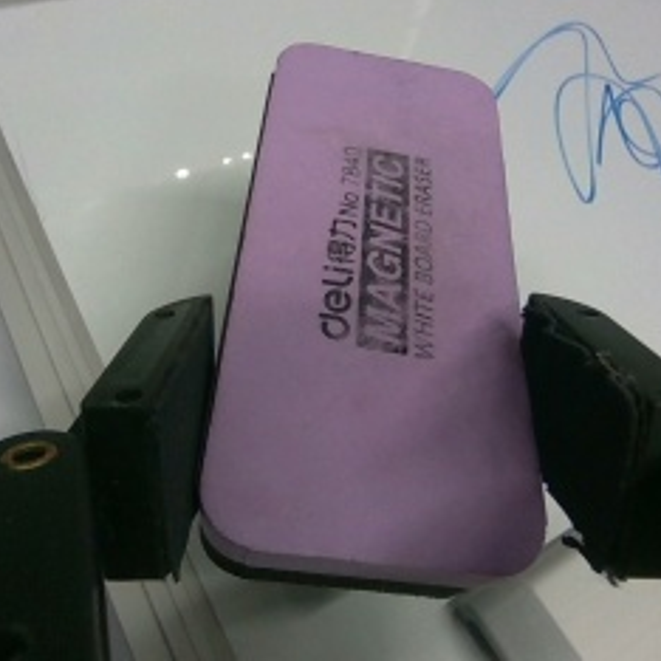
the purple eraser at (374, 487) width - 46 mm.
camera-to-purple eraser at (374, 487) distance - 83 mm.
